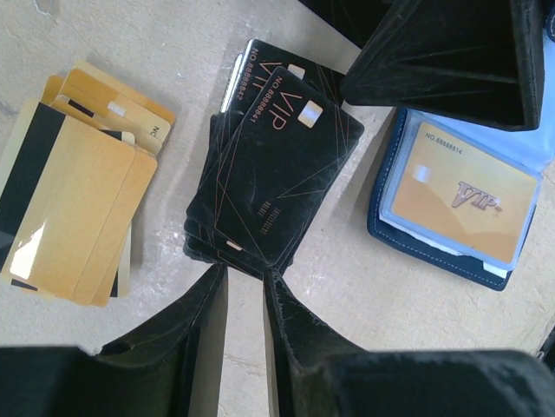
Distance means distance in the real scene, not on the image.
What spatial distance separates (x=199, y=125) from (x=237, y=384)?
0.16m

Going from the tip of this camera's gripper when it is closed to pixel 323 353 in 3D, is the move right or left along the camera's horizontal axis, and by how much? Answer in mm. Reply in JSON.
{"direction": "right", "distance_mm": 22}

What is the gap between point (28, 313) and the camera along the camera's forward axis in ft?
0.68

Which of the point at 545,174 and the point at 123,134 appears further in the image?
the point at 545,174

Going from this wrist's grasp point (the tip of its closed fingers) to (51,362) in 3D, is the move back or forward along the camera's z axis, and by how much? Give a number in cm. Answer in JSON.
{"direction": "back", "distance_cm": 11.6}

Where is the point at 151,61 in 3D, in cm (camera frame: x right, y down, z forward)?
(-6.6, -7.7, 19.3)

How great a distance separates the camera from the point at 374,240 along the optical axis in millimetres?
232

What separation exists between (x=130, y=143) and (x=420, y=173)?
15.2 cm

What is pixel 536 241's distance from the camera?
25.0 centimetres

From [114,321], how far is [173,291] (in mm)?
39

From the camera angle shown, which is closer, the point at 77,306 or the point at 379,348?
the point at 77,306

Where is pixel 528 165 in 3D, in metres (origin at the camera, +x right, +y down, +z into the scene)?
(0.150, -0.026, 0.227)

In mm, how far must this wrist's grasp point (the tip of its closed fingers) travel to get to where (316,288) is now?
96

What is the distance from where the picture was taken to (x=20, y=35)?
182mm

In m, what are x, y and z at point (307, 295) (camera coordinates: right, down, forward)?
(0.018, 0.054, 0.232)

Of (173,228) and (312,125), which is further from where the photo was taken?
(173,228)

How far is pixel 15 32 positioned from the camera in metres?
0.18

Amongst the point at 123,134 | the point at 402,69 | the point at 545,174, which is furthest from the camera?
the point at 545,174

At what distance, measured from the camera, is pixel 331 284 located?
233 mm

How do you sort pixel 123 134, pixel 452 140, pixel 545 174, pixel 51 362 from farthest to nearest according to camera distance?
pixel 545 174 → pixel 452 140 → pixel 123 134 → pixel 51 362

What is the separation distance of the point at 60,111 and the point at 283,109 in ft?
0.34

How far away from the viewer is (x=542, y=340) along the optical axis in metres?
0.27

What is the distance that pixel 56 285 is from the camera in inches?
7.17

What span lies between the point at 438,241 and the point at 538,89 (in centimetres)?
10.6

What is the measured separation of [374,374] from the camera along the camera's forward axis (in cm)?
3.2

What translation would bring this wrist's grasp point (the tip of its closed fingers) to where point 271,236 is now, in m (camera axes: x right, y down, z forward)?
(0.010, -0.011, 0.044)

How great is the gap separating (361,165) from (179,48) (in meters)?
0.12
